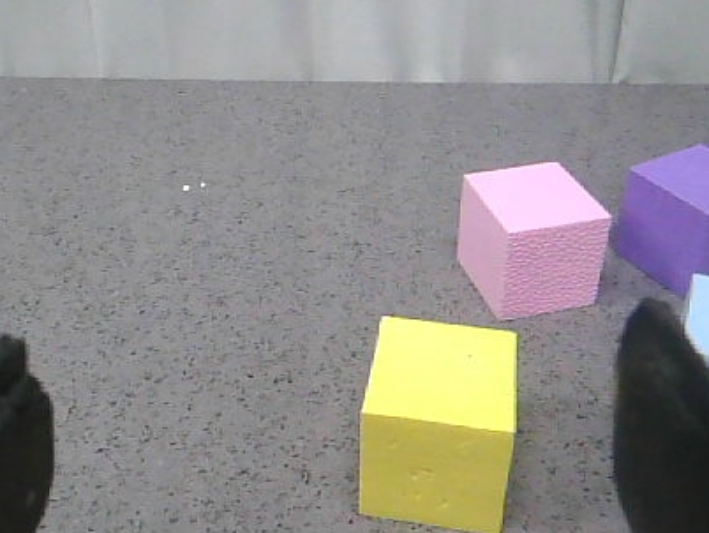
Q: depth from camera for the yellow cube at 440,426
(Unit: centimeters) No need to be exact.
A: 34
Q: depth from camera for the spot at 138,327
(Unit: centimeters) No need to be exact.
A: 48
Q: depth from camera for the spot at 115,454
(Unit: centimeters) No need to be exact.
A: 40
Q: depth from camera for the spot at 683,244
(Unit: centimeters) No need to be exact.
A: 48
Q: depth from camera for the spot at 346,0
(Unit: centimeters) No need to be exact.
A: 71
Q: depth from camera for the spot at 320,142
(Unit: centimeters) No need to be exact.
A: 65
